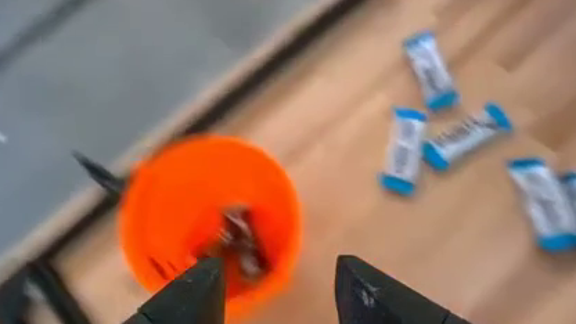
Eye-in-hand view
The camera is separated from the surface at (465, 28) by 547 mm.
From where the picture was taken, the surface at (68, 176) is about 1478 mm away.
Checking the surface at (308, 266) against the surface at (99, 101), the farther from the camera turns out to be the surface at (99, 101).
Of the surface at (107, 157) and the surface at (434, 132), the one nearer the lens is the surface at (434, 132).
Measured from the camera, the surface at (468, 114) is 503 mm away.
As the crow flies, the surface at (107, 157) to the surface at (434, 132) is 1266 mm.
